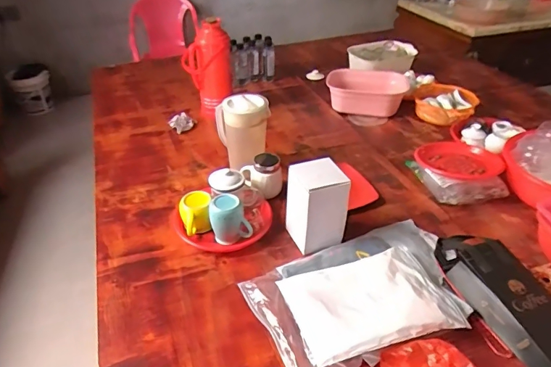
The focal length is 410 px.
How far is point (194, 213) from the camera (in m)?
1.02
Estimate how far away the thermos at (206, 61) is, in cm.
154.0
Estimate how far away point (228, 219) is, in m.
0.99
